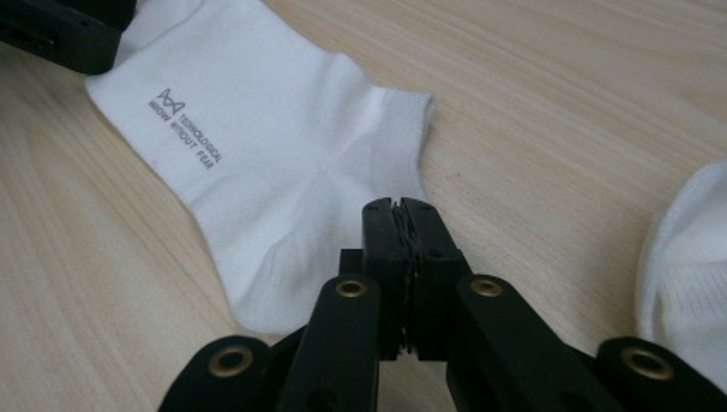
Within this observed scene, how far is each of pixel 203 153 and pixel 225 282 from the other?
5.2 centimetres

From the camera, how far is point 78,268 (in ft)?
0.405

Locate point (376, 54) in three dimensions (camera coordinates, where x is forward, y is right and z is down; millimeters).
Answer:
(157, 6, -65)

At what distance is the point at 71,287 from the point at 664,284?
17.9 centimetres

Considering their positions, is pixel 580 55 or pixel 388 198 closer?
pixel 388 198

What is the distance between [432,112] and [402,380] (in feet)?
0.302

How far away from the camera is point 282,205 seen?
112 millimetres

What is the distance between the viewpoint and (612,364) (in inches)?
2.14

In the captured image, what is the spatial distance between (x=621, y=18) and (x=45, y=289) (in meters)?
0.238

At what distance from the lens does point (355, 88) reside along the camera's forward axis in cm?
13.6

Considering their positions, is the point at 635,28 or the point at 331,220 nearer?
the point at 331,220

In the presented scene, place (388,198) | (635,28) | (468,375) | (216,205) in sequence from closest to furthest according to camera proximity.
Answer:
1. (468,375)
2. (388,198)
3. (216,205)
4. (635,28)

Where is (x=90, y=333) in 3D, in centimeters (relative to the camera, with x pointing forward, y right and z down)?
(11.3, -8.3, 3.9)

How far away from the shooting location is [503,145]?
0.131 m

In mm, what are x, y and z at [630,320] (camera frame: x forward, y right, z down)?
(101, 74, 31)

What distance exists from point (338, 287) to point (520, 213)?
0.243 ft

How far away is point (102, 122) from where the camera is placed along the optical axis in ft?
0.500

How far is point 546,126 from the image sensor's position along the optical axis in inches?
5.22

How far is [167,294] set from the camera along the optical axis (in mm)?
117

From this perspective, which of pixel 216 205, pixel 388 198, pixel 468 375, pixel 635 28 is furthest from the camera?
pixel 635 28

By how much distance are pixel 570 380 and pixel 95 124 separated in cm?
18.1

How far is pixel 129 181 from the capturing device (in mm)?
138

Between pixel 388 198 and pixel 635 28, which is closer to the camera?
pixel 388 198
